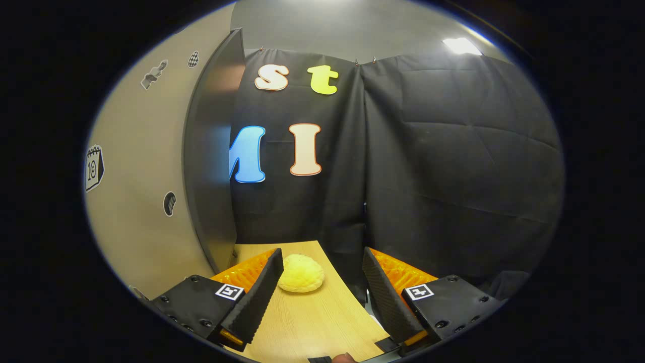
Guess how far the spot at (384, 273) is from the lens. Around 93 mm.
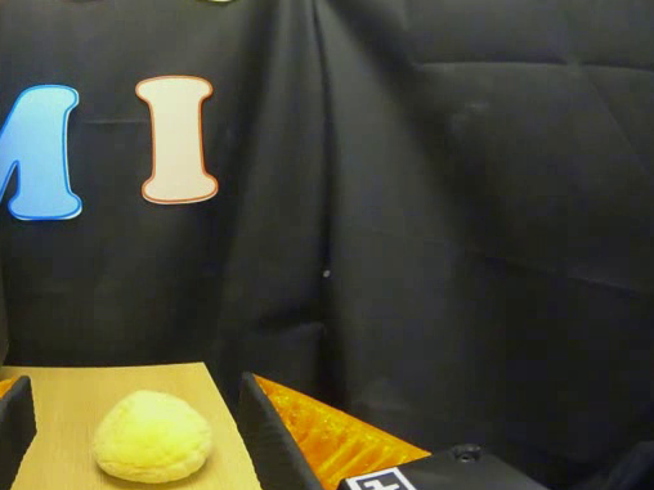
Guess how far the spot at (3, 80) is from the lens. Around 499 mm.
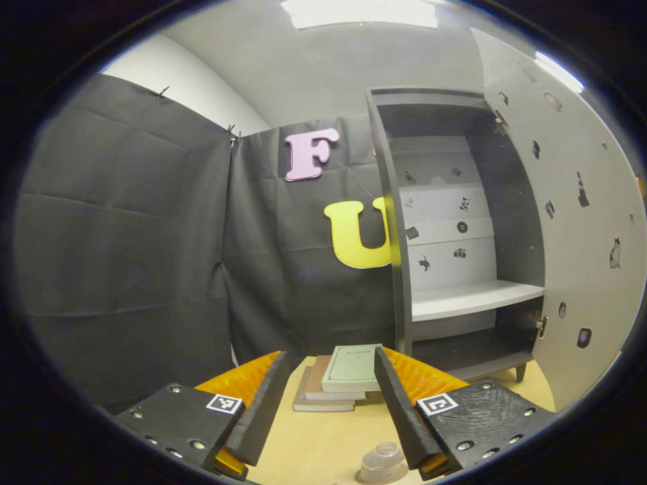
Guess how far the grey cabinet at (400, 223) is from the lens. Around 403 mm.
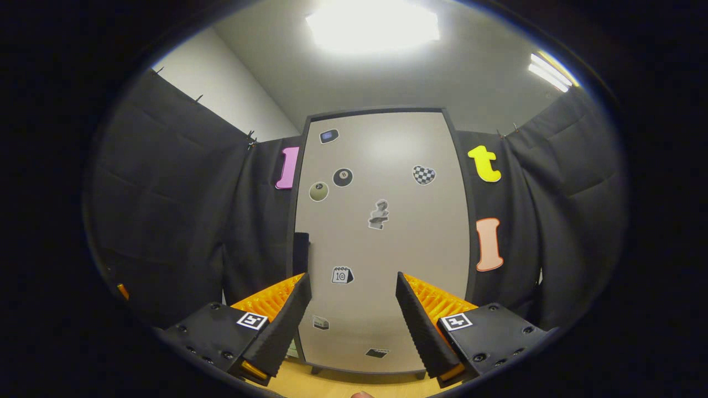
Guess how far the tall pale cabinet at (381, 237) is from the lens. Around 316 mm.
